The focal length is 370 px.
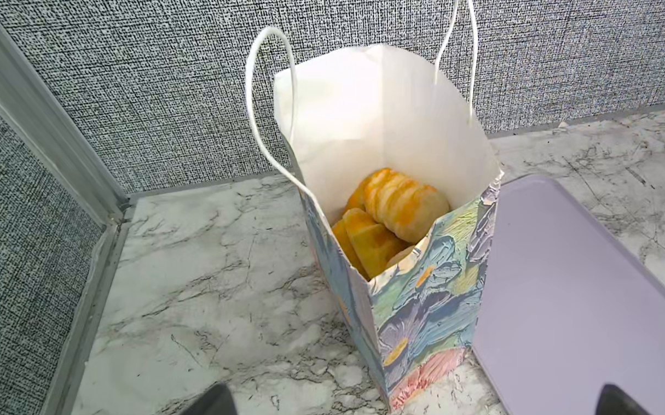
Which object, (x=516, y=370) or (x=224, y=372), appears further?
(x=224, y=372)

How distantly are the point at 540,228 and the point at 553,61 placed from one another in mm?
310

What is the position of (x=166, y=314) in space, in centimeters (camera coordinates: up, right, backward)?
(-12.4, -19.7, -51.6)

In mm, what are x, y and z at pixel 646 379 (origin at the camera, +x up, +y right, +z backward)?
(-182, 349, -347)

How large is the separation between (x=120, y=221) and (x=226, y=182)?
0.162 m

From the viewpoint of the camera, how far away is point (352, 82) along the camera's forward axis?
14.29 inches

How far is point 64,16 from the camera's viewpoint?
0.510 metres

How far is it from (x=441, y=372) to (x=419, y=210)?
0.180 meters

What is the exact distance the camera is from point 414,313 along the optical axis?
0.267 metres

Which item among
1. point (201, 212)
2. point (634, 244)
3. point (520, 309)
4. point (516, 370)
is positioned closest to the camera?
point (516, 370)

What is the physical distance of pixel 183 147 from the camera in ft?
2.142

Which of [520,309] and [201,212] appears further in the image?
[201,212]

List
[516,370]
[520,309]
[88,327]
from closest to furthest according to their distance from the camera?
1. [516,370]
2. [520,309]
3. [88,327]

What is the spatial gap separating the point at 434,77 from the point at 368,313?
0.190m

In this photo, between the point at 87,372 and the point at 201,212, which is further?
the point at 201,212

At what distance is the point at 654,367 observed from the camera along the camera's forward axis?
1.155 feet

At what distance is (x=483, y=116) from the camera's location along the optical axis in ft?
2.153

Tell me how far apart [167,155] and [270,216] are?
202mm

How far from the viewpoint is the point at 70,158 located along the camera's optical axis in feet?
2.031

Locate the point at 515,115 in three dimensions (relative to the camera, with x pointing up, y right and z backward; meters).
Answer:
(0.170, 0.361, -0.657)

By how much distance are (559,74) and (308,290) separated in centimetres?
57.0

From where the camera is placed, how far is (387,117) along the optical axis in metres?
0.384

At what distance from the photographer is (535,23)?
21.47 inches
